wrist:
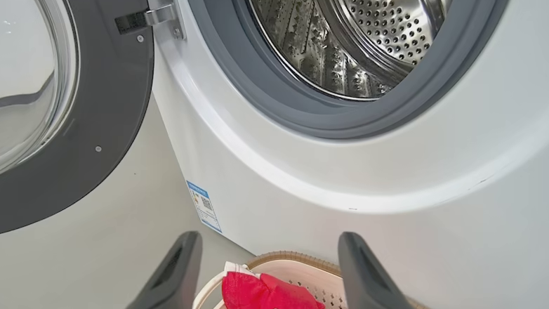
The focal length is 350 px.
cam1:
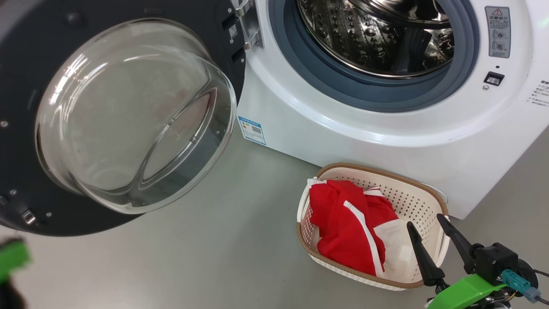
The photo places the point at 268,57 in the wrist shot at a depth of 481 millimeters.
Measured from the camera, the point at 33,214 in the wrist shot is 450 millimeters away.
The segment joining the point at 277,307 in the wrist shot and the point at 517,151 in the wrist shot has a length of 286 millimeters.
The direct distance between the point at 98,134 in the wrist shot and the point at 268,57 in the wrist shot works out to 256 millimeters.
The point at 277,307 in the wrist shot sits 390 millimeters from the camera.
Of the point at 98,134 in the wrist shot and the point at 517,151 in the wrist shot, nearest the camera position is the point at 517,151 in the wrist shot.
